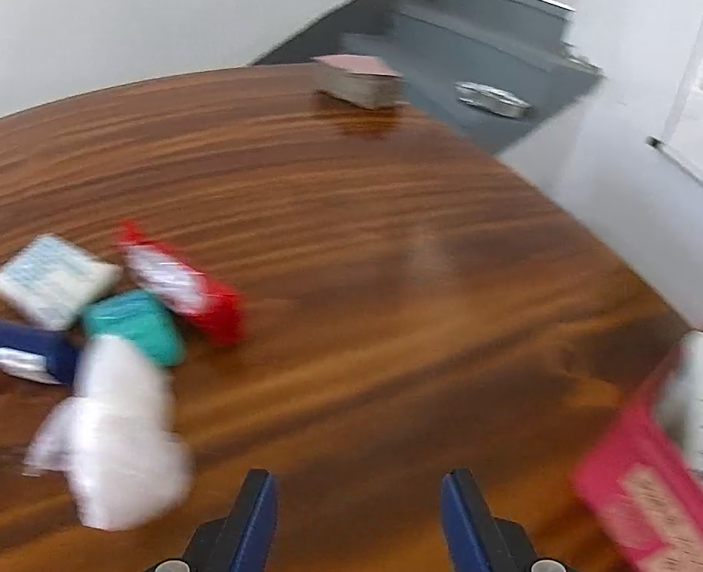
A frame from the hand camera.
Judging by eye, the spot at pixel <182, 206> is 330 millimeters from the camera.
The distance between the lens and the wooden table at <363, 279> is 288 millimeters.
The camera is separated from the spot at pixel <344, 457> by 193 millimeters.
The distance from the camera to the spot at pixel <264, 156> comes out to 403 millimeters.
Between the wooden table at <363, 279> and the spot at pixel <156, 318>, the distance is 126 millimeters.
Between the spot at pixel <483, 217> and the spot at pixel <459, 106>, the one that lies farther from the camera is the spot at pixel <459, 106>.
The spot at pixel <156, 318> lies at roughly 220 millimeters from the camera.
